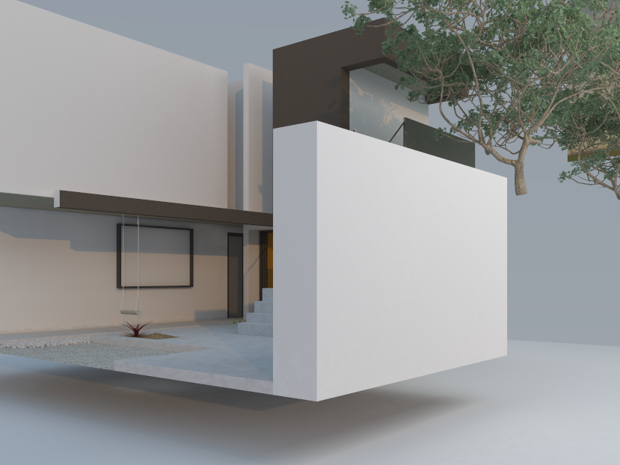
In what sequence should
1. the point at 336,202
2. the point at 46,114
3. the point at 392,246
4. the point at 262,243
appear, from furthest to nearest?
the point at 262,243, the point at 46,114, the point at 392,246, the point at 336,202

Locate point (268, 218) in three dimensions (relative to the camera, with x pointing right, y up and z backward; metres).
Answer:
(-0.87, 0.28, -13.66)

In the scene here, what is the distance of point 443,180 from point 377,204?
1431 mm

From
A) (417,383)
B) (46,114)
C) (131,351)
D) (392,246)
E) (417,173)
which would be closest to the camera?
(392,246)

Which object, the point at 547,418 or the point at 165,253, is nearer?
the point at 547,418

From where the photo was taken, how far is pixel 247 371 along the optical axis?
642 centimetres

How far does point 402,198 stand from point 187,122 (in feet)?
29.3

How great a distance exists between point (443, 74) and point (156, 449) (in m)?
7.86

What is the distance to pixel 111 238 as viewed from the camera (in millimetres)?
12878

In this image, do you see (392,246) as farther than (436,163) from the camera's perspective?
No

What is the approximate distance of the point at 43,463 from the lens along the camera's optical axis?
576 centimetres

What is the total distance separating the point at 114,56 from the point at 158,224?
345 centimetres

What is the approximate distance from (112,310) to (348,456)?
7.97m

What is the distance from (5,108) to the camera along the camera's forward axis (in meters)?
11.3

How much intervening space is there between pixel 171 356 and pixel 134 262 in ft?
20.2

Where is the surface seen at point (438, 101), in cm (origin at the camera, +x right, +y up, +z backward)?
(299, 304, -1574)

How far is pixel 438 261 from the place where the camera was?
24.0ft

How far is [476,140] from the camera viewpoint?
10972 millimetres

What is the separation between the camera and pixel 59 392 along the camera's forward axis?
30.7 feet

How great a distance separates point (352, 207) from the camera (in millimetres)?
6004

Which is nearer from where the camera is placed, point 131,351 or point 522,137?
point 131,351

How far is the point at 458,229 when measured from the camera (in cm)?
772

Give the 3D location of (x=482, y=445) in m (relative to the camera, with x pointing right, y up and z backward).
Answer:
(1.72, -2.13, -6.53)
